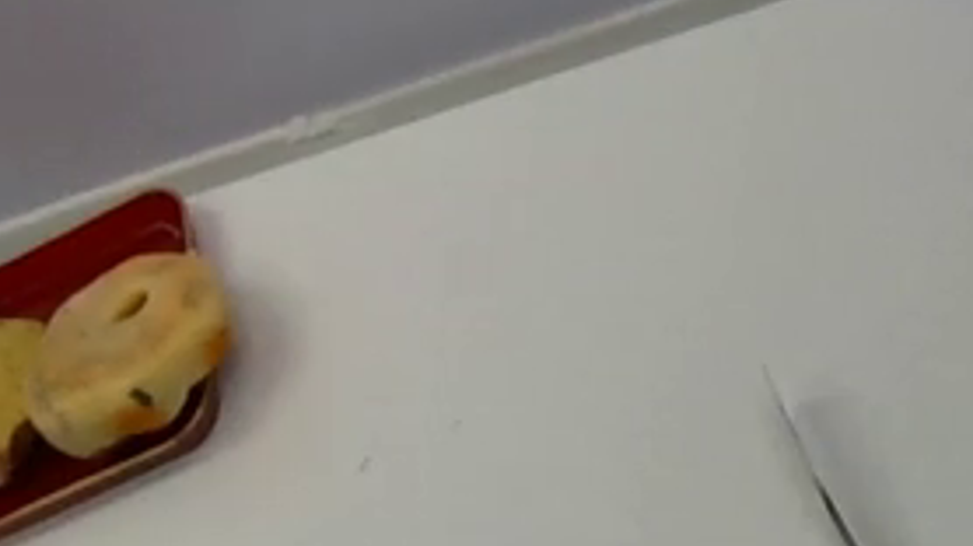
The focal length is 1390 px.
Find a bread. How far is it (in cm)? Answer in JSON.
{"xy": [138, 337], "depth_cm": 61.9}
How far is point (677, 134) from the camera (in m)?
0.62
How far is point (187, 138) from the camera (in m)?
0.74
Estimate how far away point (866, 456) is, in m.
0.51
